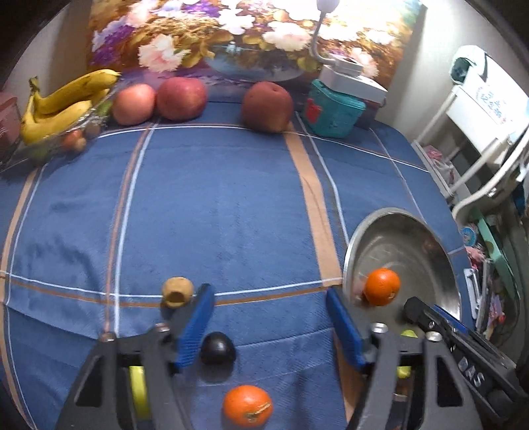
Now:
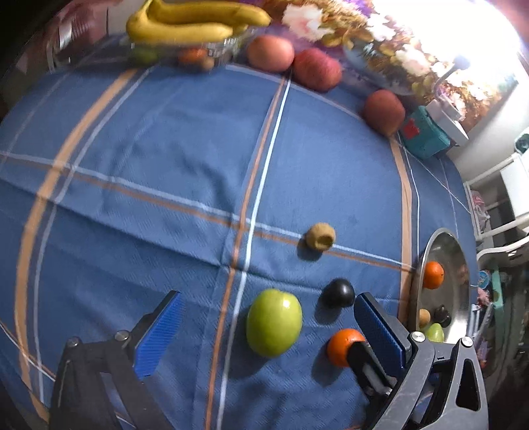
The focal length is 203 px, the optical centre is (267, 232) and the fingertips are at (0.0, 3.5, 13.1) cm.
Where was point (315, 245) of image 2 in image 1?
[169, 305]
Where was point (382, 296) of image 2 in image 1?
[297, 332]
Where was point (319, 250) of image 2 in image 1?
[177, 308]
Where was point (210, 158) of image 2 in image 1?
[79, 242]
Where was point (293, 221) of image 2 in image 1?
[151, 282]
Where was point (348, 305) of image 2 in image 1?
[233, 360]
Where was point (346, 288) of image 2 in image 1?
[222, 344]
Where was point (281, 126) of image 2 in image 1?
[140, 180]
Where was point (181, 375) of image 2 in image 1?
out of view
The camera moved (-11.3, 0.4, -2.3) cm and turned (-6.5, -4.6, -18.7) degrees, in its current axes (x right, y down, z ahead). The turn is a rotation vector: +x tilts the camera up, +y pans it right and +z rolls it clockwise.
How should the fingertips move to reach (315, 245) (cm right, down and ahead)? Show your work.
In image 1: (169, 305)
Lens distortion: too large to triangulate
Depth ~ 16.6 cm
Right of the camera = (x - centre x) * depth / focal length = (315 - 267) * 16.6 / 203 = 3.9 cm
Down from the camera = (y - centre y) * depth / focal length = (245 - 232) * 16.6 / 203 = 1.1 cm
Offset = (right, down, depth) - fingertips = (3.9, 1.1, 16.6) - (0.0, 3.5, 13.1) = (3.9, -2.4, 3.5) cm
Between the fingers? no
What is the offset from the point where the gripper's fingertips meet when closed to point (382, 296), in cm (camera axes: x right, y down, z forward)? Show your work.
In image 1: (297, 332)
Lens distortion: too large to triangulate
Depth ~ 19.0 cm
Right of the camera ~ 12.7 cm
Down from the camera ~ 7.0 cm
Offset = (right, down, depth) - fingertips = (12.7, 7.0, 19.0) - (0.0, 3.5, 13.1) = (12.7, 3.5, 5.9) cm
Between the fingers? no
